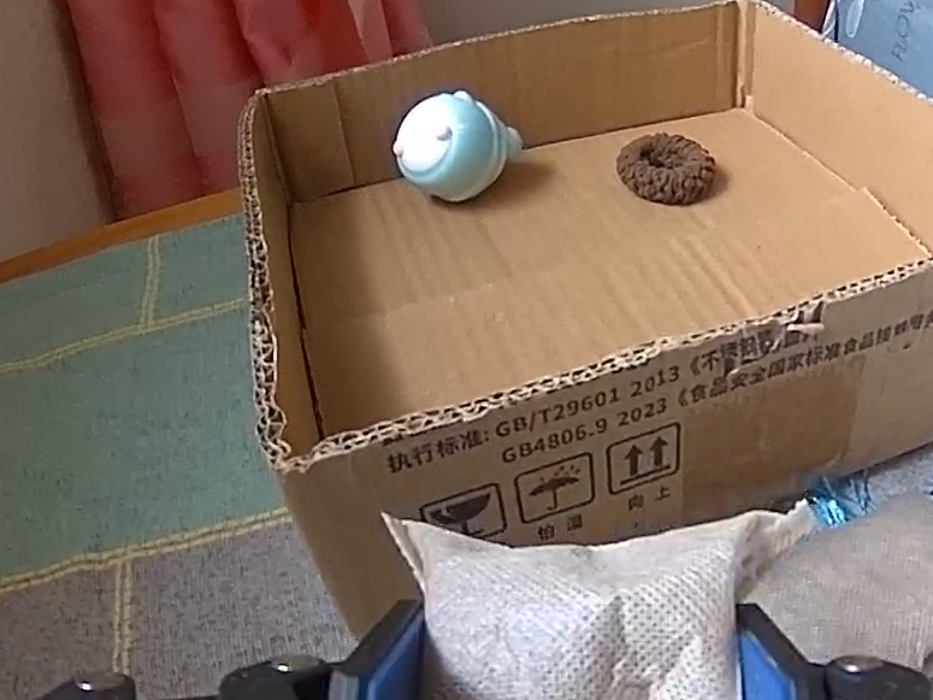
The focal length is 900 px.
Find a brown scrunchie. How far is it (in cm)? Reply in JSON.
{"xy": [666, 168], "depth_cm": 37.7}
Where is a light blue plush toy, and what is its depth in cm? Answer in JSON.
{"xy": [453, 146], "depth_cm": 35.9}
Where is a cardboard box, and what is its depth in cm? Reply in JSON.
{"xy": [874, 288], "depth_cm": 22.0}
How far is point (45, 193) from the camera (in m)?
0.580
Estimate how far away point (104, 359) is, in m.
0.342
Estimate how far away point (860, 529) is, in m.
0.250
